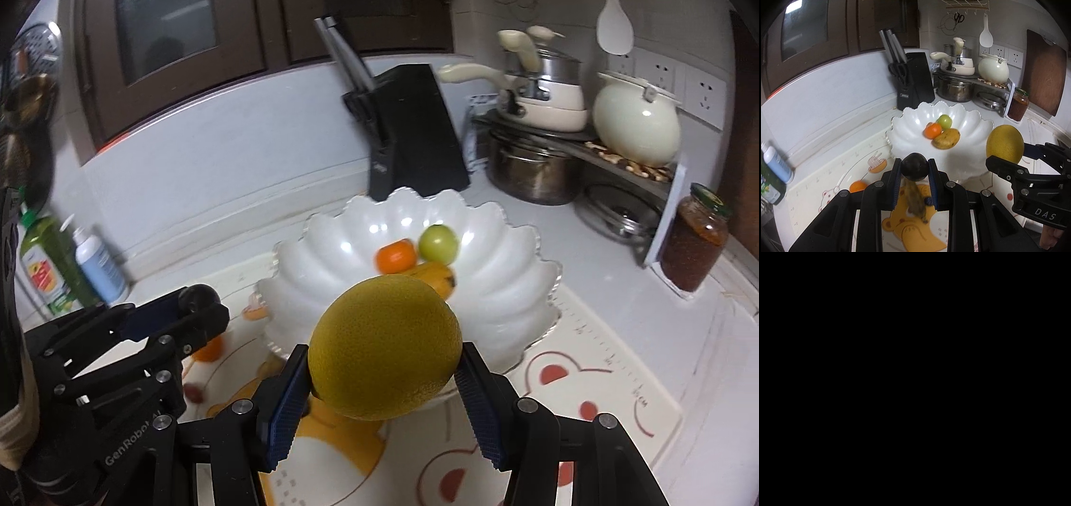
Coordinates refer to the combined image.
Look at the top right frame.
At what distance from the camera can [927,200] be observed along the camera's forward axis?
19.5cm

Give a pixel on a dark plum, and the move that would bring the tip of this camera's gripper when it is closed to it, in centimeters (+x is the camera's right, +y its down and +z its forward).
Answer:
(915,169), offset (0.1, 0.0, -2.5)

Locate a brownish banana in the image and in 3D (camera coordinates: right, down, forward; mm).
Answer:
(916, 201), at (3, 124, 184)

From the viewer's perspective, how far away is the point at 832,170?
0.258 metres

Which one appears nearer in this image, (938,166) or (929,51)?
(938,166)

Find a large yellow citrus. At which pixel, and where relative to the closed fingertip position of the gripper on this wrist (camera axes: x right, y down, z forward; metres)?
(1004, 143), offset (0.098, -0.021, -0.029)

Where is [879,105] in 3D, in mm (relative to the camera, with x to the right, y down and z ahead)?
(-141, -104, 451)

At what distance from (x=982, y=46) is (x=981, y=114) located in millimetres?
395

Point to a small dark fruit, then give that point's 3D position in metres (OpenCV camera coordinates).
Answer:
[928, 200], at (0.025, 0.128, 0.194)

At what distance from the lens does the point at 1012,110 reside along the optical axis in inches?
15.88

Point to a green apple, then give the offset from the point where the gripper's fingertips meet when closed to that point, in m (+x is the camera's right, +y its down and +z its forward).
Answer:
(944,121), offset (0.086, -0.064, 0.203)

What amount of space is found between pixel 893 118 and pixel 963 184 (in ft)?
0.769

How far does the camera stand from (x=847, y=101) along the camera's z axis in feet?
1.165

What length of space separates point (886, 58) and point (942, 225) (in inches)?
20.89

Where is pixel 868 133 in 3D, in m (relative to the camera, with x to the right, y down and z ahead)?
(-0.154, 0.007, 0.377)

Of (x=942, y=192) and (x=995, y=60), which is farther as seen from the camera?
(x=995, y=60)

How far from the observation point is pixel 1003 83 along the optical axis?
420mm

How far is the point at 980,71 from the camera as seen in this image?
440mm

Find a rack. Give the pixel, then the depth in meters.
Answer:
[991,83], 0.406 meters

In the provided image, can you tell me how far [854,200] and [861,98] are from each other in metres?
0.401

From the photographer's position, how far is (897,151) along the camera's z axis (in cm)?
25.5

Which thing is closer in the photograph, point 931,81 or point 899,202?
point 899,202

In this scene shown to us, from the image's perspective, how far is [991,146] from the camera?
0.379 feet
